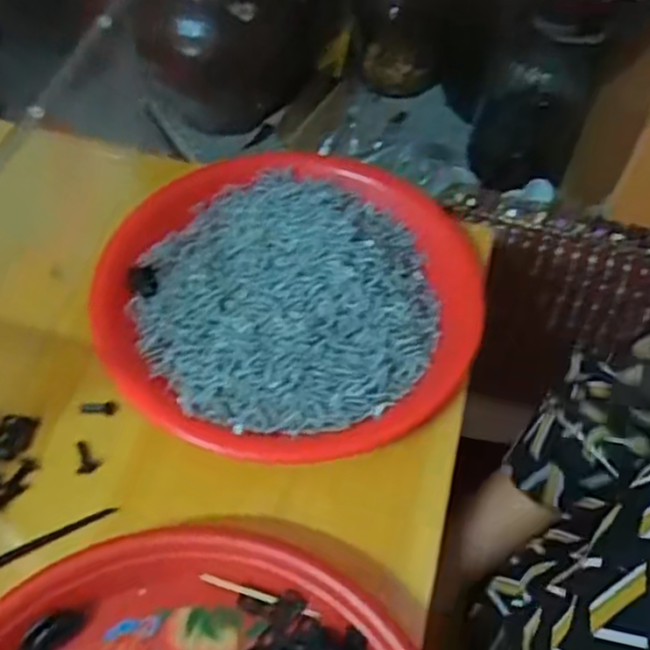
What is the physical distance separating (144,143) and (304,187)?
87.7 cm

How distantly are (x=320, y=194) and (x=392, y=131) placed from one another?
2.294ft

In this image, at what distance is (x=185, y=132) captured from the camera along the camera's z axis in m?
1.213

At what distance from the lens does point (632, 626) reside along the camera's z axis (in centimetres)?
19.8

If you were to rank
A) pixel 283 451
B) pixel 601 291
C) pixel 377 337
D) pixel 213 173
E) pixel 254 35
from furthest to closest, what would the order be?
pixel 254 35
pixel 601 291
pixel 213 173
pixel 377 337
pixel 283 451

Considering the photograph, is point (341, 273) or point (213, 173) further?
point (213, 173)

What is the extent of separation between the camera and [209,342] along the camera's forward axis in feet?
1.297

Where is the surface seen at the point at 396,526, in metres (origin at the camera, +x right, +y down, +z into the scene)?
(0.037, 0.106, 0.363)

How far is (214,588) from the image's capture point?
0.334 metres

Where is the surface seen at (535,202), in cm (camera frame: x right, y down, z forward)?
(25.0, -14.5, 82.1)

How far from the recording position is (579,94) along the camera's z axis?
1060 mm

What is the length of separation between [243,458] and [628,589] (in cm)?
19.8

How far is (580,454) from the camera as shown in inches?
15.27

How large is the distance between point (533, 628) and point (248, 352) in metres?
0.198

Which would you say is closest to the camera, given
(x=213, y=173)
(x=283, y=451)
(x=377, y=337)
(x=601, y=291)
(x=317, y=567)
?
(x=317, y=567)

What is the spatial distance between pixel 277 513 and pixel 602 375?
0.190 m

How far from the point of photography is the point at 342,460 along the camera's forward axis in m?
0.355

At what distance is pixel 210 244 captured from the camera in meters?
0.448

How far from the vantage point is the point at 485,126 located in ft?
3.921

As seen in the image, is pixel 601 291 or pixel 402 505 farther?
pixel 601 291

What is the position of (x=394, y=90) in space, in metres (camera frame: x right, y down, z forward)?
(0.136, -0.459, 1.356)

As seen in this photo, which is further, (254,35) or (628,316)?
(254,35)

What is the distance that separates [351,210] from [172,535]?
235 mm
